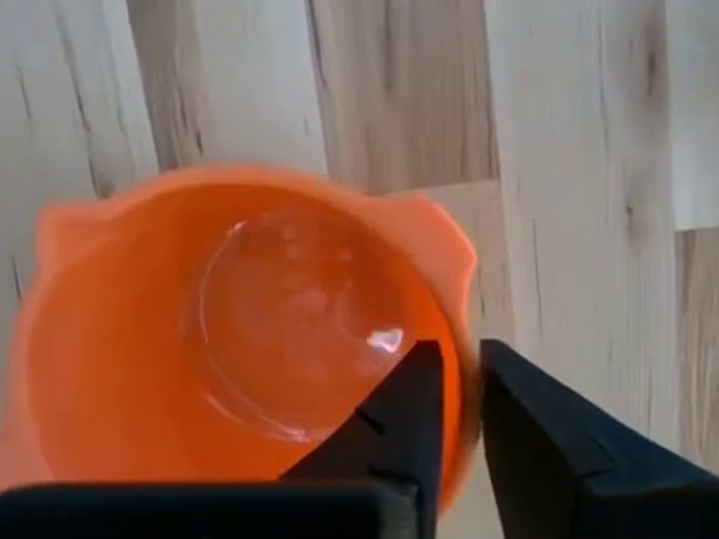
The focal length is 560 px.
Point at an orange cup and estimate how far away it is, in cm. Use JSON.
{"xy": [241, 291], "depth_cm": 14.4}
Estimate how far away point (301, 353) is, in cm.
14.7
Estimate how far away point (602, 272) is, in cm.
15.0
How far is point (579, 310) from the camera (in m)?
0.152
